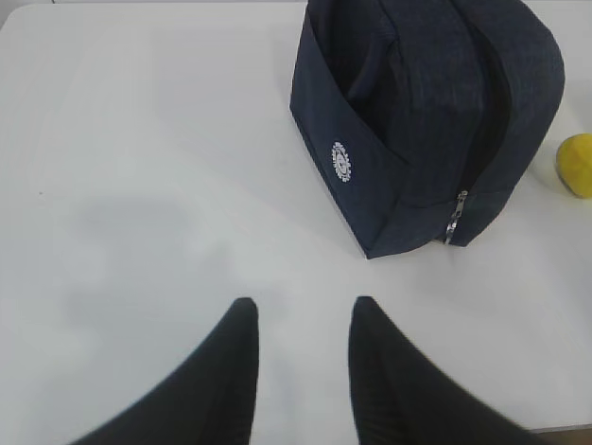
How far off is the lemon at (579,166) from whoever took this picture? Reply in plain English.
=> About 406 mm.
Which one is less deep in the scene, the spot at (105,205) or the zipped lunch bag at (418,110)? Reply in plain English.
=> Going with the zipped lunch bag at (418,110).
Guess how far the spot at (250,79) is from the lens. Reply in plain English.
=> Around 503 mm.
